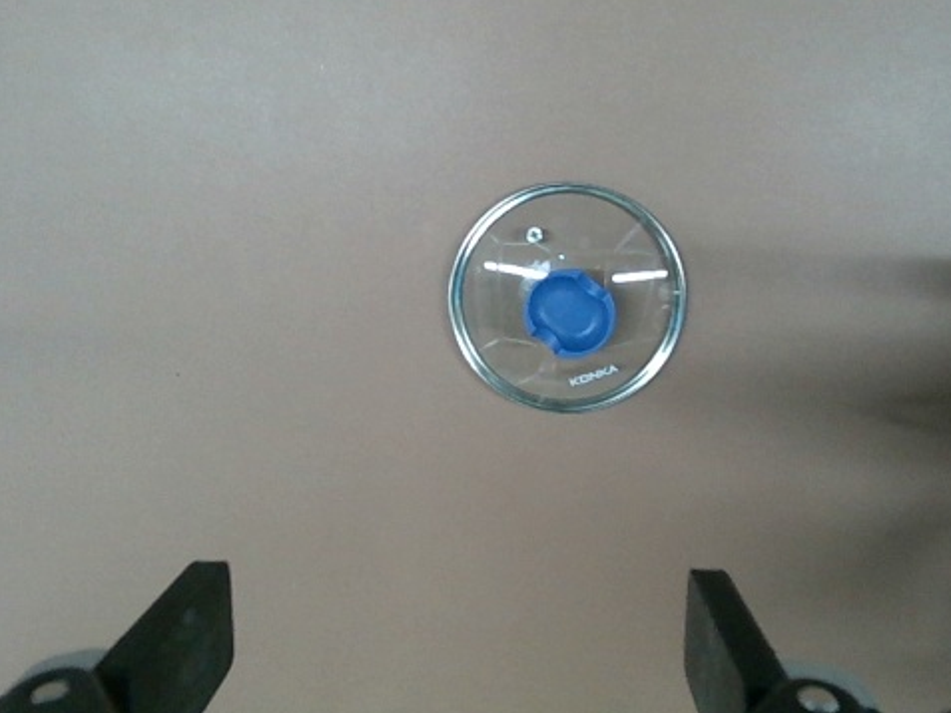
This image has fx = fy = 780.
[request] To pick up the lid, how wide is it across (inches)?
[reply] roughly 6.9 in
